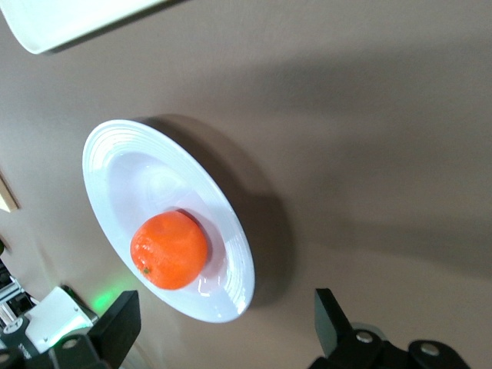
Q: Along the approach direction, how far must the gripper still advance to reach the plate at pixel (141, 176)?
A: Projected onto the approach axis, the distance from the fingertips to the plate at pixel (141, 176) comes to 14 centimetres.
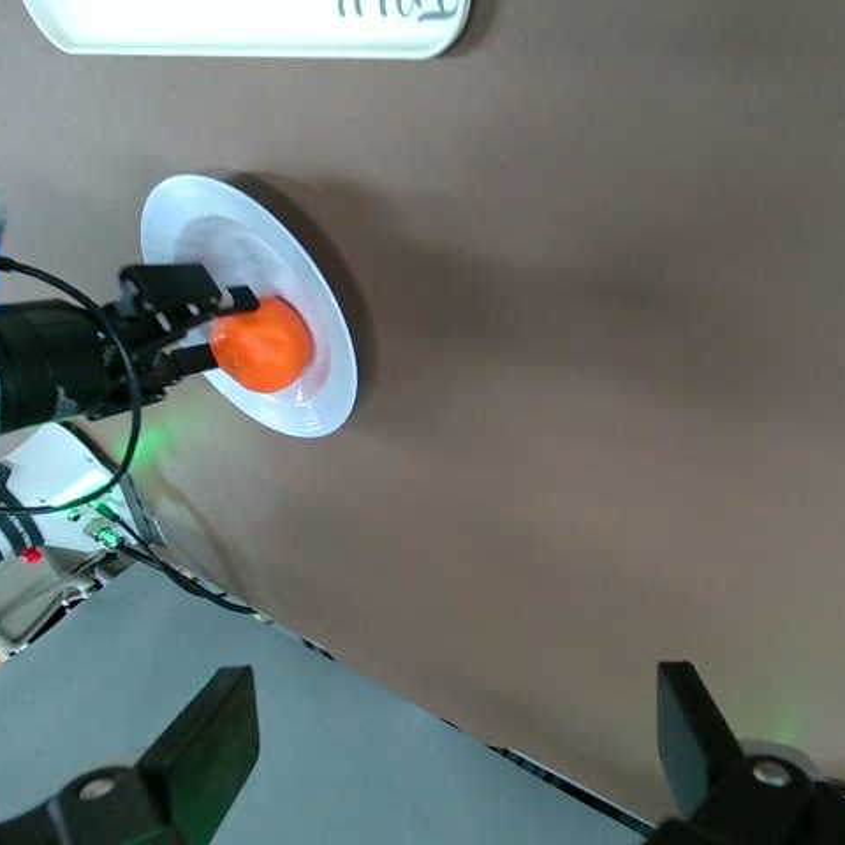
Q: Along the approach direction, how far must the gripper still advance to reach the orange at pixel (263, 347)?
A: Projected onto the approach axis, the distance from the fingertips to the orange at pixel (263, 347) comes to 35 centimetres.
